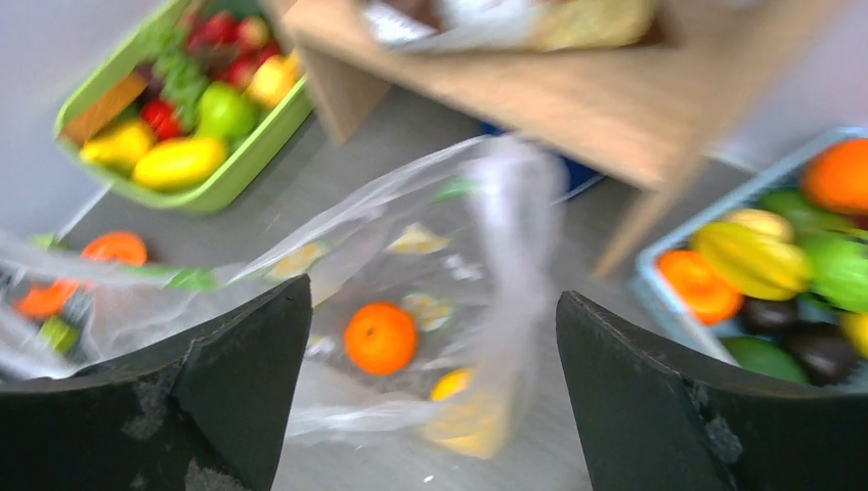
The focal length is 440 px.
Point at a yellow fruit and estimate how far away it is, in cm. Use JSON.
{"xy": [767, 222], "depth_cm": 45.2}
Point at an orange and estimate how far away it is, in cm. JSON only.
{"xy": [381, 338], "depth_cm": 43.9}
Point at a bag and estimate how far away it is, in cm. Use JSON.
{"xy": [414, 25], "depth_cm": 32.2}
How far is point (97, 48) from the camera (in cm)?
59.9
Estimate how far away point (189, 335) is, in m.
0.10
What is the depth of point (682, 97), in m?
0.35
